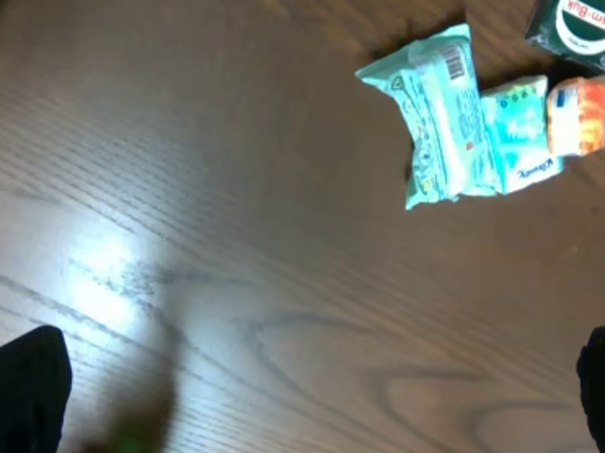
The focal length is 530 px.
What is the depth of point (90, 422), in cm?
39.2
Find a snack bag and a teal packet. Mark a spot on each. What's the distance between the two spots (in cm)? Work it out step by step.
Snack bag: pixel (586, 100), depth ≈ 35.3 cm
Teal packet: pixel (426, 74), depth ≈ 34.8 cm
Gap in the image plane ≈ 11.0 cm
Depth gap = 35.3 − 34.8 = 0.5 cm
Distance = √(gap in the image plane² + depth gap²) = √(11.0² + 0.5²) = 11.0 cm
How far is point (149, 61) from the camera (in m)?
0.348
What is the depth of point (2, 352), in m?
0.078
